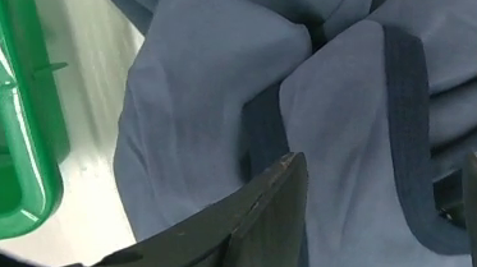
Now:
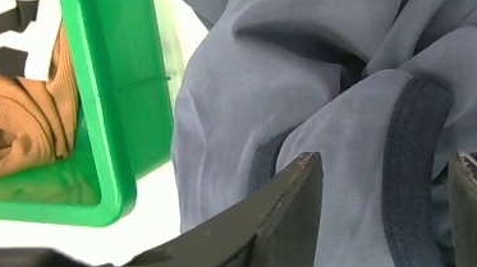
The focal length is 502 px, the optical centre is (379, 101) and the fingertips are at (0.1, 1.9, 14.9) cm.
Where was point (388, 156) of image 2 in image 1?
[390, 86]
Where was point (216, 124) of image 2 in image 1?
[185, 91]
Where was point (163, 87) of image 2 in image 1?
[52, 76]
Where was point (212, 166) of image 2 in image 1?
[188, 133]
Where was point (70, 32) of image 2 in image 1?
out of view
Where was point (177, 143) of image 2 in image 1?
[135, 119]
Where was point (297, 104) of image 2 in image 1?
[276, 59]
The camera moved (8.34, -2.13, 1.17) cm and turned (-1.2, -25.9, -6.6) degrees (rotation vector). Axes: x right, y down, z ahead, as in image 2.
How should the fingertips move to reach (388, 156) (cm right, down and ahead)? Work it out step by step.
Match in image 1: (390, 86)
Lens distortion: small
With the camera's turn undone = (390, 86) rotated by (1.2, 25.9, 6.6) degrees = (639, 89)
Disparity in x = 639 - 388 = 251 px
Pixels from centre = 639 - 379 = 260 px
Depth = (focal length * move right - pixels from centre * move ahead) / disparity = (502 * 8.34 - 260 * 1.17) / 251 = (4186.68 - 304.2) / 251 = 3882.48 / 251 = 15.5 cm
Right of the camera = (x - centre x) * depth / focal length = (388 - 379) * 15.5 / 502 = 0.3 cm
Down from the camera = (y - centre y) * depth / focal length = (156 - 101) * 15.5 / 502 = 1.7 cm
Offset = (right, down, depth) - fingertips = (0.3, 1.7, 15.5) - (0.1, 1.9, 14.9) = (0.2, -0.2, 0.6) cm
Between the fingers? maybe
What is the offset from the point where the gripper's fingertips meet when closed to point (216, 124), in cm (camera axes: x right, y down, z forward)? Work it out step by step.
Match in image 1: (185, 91)
Lens distortion: small
With the camera's turn undone = (185, 91) rotated by (1.2, 25.9, 6.6) degrees = (423, 73)
Disparity in x = 423 - 216 = 207 px
Pixels from centre = 423 - 379 = 44 px
Depth = (focal length * move right - pixels from centre * move ahead) / disparity = (502 * 8.34 - 44 * 1.17) / 207 = (4186.68 - 51.48) / 207 = 4135.2 / 207 = 20.0 cm
Right of the camera = (x - centre x) * depth / focal length = (216 - 379) * 20.0 / 502 = -6.5 cm
Down from the camera = (y - centre y) * depth / focal length = (124 - 101) * 20.0 / 502 = 0.9 cm
Offset = (right, down, depth) - fingertips = (-6.5, 0.9, 20.0) - (0.1, 1.9, 14.9) = (-6.6, -1.0, 5.1) cm
Between the fingers? no
